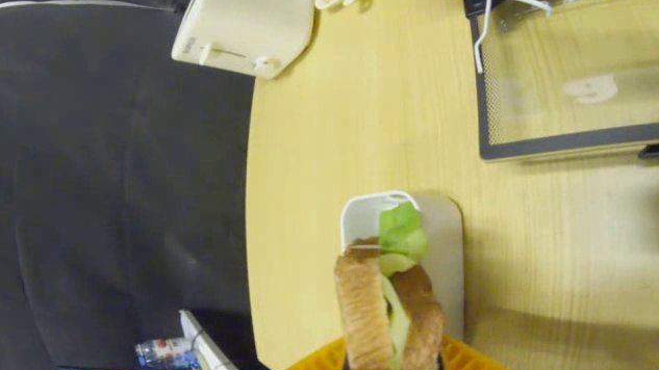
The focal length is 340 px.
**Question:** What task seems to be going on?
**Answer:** The gripper seems to be putting the food-like item into the white container or taking it out.

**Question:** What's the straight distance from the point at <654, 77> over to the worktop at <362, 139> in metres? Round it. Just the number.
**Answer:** 0.24

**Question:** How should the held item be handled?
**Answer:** Grip it gently, as it looks soft and its layers could slip apart.

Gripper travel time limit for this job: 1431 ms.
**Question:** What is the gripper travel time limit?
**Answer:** The gripper travel time limit is 1431 ms.

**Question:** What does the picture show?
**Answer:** A gripper holds something brown and green, like bread with lettuce, over a white container on a light wood-look table, with a cream toaster-like appliance and a dark-framed object nearby.

